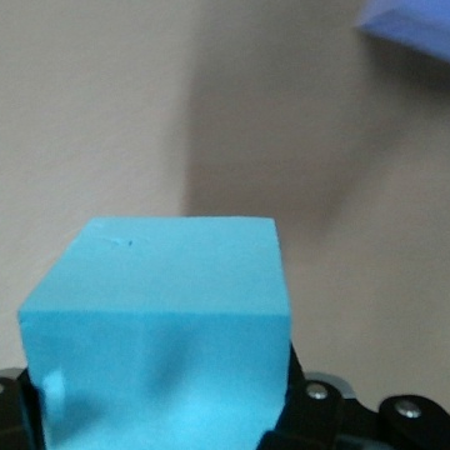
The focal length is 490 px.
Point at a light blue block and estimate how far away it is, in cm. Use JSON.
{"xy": [155, 329], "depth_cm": 10.4}
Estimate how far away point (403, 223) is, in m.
0.210
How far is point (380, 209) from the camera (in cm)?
20.9
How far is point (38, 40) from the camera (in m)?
0.205
